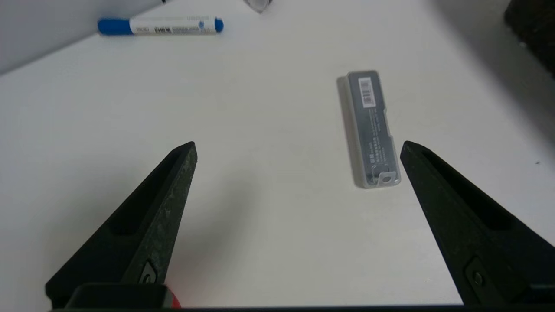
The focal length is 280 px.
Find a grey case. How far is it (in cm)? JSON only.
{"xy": [369, 130], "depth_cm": 28.5}
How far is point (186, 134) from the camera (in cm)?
31.1
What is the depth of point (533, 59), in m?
0.316
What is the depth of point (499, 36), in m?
0.325
